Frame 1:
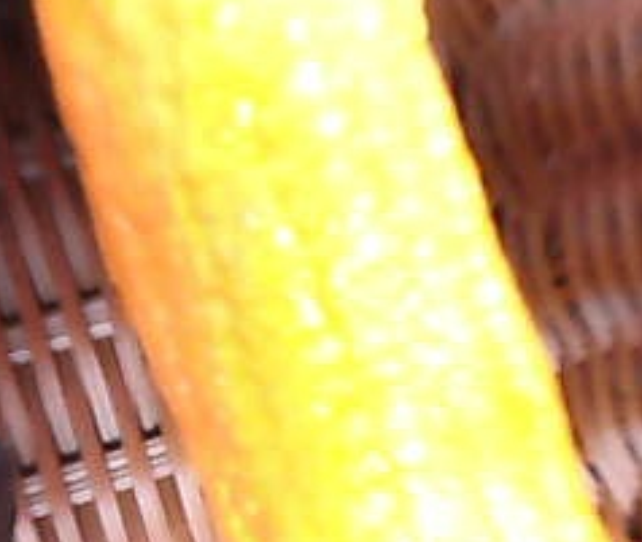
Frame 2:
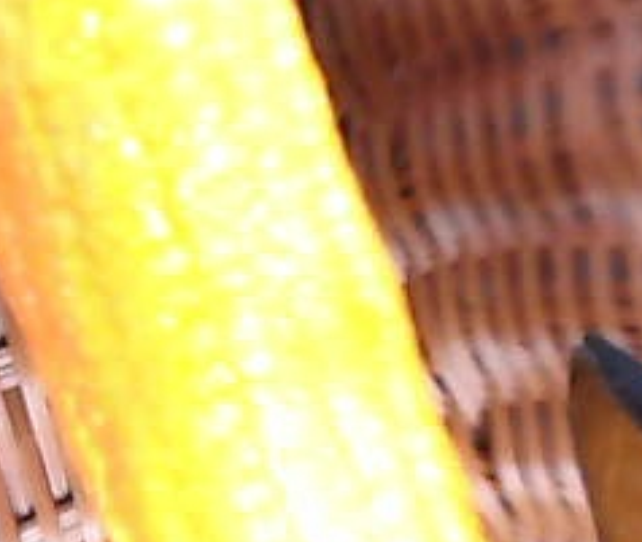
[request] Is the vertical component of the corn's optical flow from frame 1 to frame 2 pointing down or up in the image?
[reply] Up
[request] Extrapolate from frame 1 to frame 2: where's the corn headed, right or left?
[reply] Left
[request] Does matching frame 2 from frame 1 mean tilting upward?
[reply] No
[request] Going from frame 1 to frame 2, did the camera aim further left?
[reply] No
